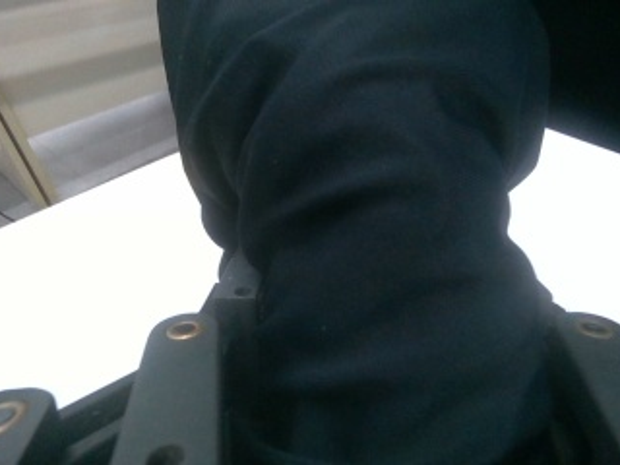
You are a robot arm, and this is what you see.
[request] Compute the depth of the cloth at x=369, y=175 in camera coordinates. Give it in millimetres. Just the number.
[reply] 71
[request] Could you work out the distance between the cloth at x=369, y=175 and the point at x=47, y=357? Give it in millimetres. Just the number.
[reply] 261
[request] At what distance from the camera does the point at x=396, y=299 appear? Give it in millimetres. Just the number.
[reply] 69
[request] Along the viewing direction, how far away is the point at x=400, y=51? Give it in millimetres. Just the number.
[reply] 76
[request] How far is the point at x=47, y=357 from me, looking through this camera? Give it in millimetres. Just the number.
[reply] 254
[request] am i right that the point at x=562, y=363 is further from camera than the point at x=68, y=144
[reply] No
